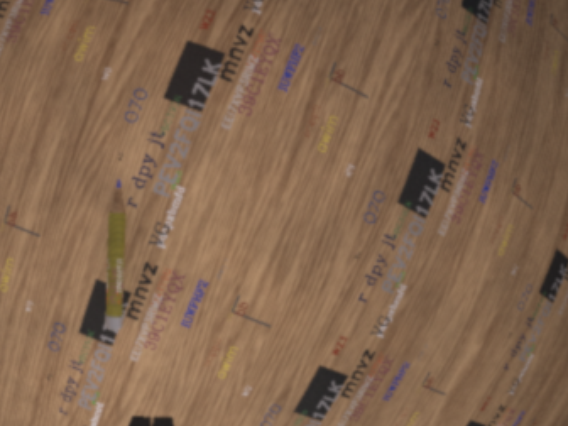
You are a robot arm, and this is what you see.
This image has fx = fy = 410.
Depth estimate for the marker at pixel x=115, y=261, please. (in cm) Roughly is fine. 26 centimetres
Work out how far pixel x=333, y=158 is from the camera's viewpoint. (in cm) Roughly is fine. 30 centimetres
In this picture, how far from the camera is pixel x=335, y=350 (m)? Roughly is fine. 0.32 metres
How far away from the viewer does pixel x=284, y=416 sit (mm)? 313 millimetres
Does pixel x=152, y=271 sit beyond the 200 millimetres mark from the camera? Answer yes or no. Yes
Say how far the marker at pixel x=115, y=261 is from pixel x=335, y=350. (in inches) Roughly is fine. 7 inches
